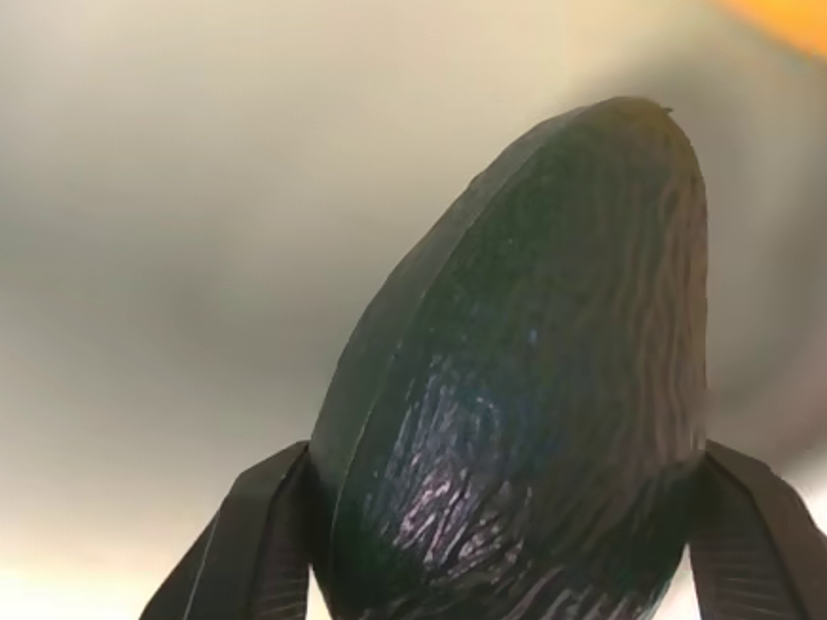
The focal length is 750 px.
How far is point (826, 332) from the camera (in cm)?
16.3
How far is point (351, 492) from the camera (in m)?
0.108
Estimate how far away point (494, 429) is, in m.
0.100
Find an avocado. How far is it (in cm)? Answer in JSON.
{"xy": [509, 442], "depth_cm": 10.0}
